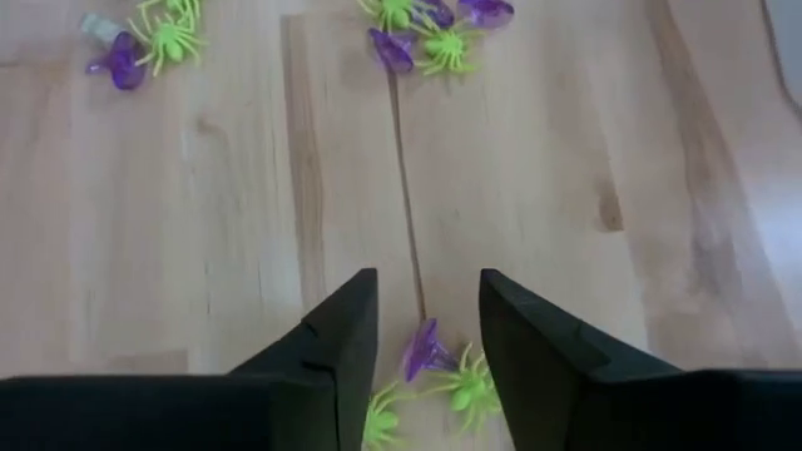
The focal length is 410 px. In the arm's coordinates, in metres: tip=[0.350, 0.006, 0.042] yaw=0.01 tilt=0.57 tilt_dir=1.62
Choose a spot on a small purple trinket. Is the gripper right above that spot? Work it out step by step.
Small purple trinket: pixel (427, 356)
Spot straight below the gripper: (430, 299)
Gap right in the picture: about 0.000 m
Gap up in the picture: about -0.021 m
Picture right, in the arm's axes = (cos(yaw), sin(yaw)) = (cos(0.01), sin(0.01)) = (1.000, 0.010)
Picture up, in the arm's axes = (-sin(yaw), cos(yaw)) = (-0.010, 1.000)
Move = gap right * picture right + gap up * picture up = 0.000 * (1.000, 0.010) + (-0.021) * (-0.010, 1.000) = (0.000, -0.021) m
Target = tip + move = (0.350, 0.006) + (0.000, -0.021) = (0.350, -0.015) m
Distance to move = sqrt(0.000^2 + (-0.021)^2) = 0.021 m
Lined up (within 0.02 m)? 0.021 >= 0.02, so no
